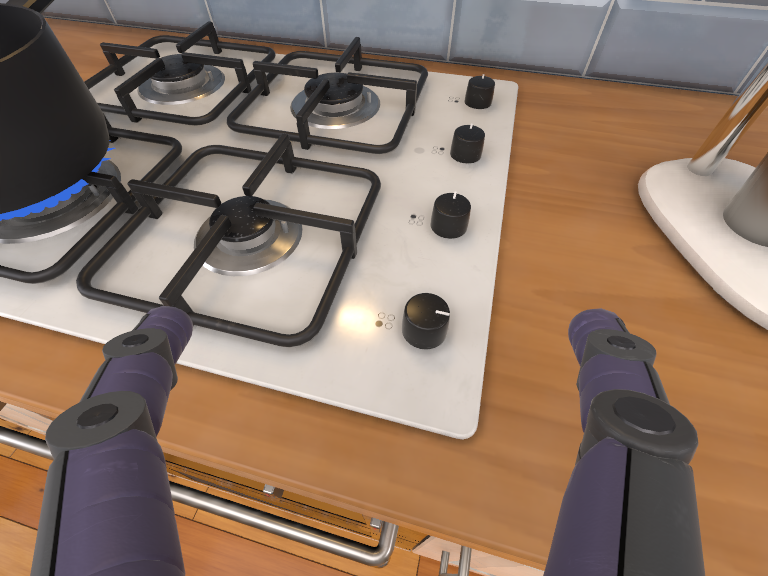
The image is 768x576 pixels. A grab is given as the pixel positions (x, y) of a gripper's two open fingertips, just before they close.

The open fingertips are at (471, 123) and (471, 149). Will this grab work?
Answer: No

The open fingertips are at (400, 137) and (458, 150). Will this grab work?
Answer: No

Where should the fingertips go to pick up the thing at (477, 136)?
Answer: [[442, 147], [490, 154]]

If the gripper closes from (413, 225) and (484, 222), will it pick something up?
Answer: Yes

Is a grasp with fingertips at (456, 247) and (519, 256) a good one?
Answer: No

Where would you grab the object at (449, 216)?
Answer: [[420, 218], [479, 226]]

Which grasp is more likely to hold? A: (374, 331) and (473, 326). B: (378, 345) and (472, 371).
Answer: A

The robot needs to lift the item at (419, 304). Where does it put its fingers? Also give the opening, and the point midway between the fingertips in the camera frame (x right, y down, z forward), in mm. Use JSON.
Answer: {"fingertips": [[389, 321], [461, 333]], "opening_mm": 56, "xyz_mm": [32, 30, 295]}

